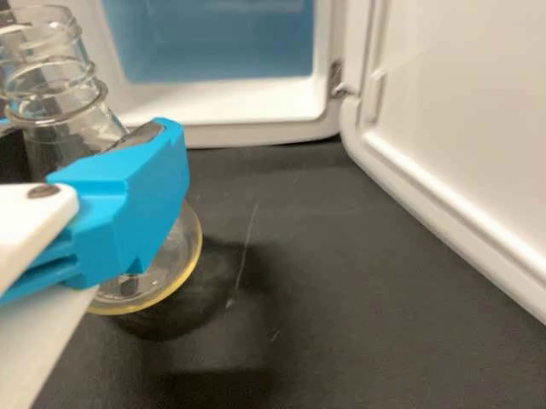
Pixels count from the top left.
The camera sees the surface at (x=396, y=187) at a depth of 279 mm.
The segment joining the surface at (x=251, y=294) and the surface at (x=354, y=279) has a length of 65 mm.
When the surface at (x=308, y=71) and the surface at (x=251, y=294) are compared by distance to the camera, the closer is the surface at (x=251, y=294).
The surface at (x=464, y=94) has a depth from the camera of 208 mm.
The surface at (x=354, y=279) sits 234 mm from the camera.
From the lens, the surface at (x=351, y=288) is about 229 mm away.
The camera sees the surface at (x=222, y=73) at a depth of 416 mm.
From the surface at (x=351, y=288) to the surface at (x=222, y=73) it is 292 mm.
